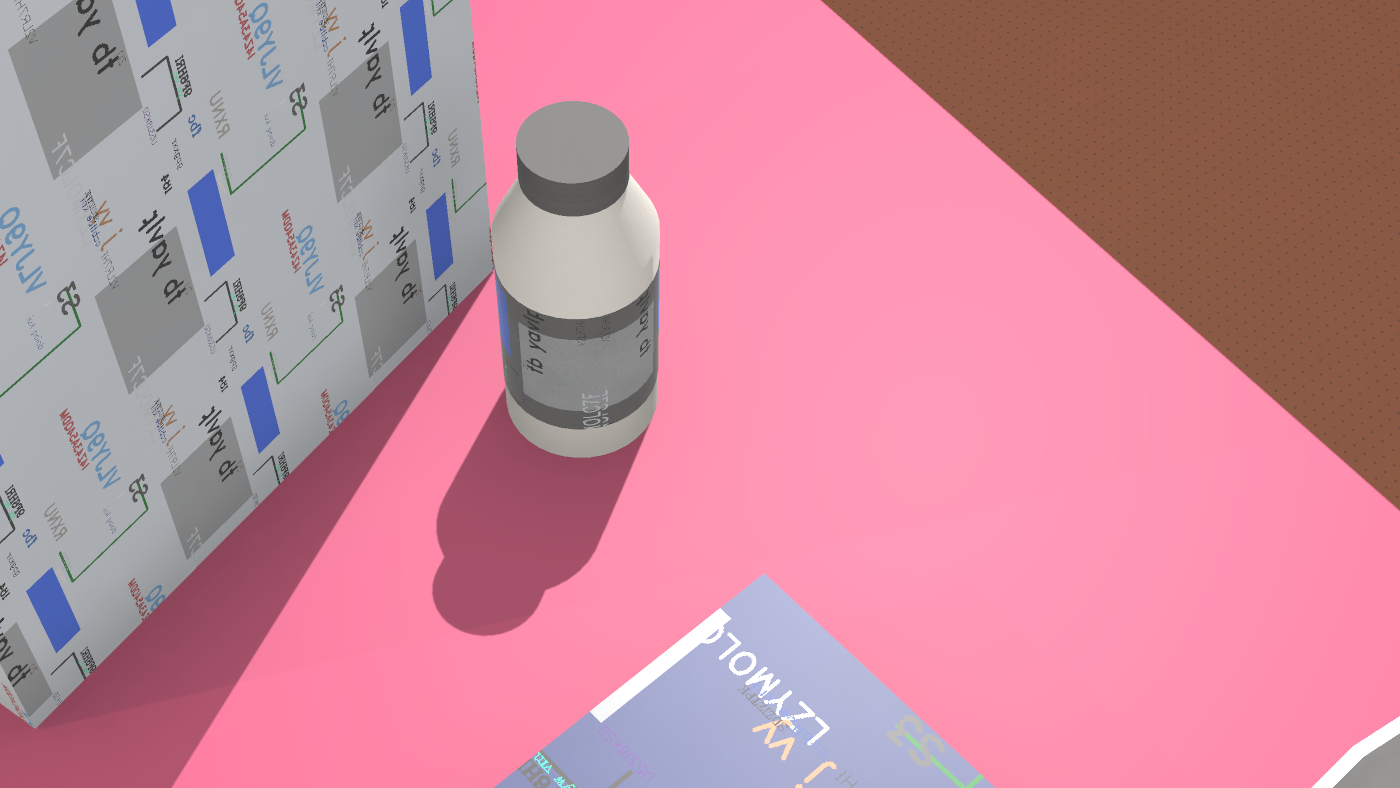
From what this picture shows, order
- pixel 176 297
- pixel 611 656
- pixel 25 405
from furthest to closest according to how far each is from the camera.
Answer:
pixel 611 656 > pixel 176 297 > pixel 25 405

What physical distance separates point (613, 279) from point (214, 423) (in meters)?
0.12

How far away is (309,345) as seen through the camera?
565 millimetres

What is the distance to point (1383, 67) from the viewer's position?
6.020 ft

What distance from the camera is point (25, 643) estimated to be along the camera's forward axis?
516 millimetres

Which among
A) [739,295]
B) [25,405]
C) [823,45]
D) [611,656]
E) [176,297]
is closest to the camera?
[25,405]

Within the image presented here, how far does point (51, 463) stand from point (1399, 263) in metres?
1.43

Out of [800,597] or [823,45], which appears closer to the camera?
[800,597]

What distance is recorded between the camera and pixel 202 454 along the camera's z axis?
545 mm

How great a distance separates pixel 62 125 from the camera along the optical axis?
1.411 ft

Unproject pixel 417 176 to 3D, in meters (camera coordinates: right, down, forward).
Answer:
(-0.082, -0.063, 0.571)

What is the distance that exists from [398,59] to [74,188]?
0.378 feet

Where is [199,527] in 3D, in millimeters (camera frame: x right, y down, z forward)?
(-143, 38, 563)

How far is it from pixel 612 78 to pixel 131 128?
27.0 cm

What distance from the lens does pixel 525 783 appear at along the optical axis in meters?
0.50

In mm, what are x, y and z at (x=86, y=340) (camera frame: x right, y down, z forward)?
(-148, -13, 475)

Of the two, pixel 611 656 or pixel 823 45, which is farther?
pixel 823 45

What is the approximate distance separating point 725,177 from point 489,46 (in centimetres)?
10.4

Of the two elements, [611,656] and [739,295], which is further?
[739,295]

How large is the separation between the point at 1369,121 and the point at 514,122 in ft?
4.29

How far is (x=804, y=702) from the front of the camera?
0.52 metres

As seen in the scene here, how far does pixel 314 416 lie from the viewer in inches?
23.16

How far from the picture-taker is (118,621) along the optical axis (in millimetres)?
550
